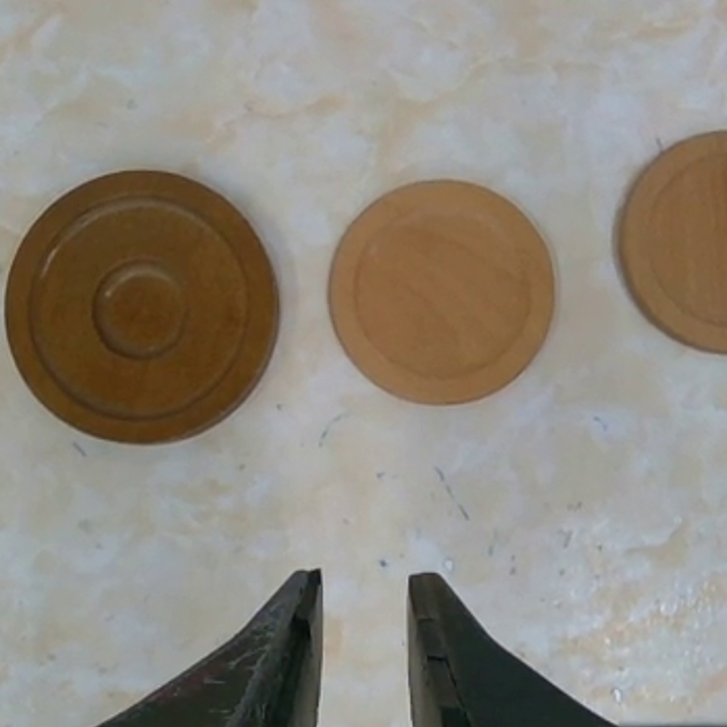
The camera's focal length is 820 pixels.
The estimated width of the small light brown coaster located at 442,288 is 88 mm.
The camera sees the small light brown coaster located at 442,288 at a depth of 324 mm.
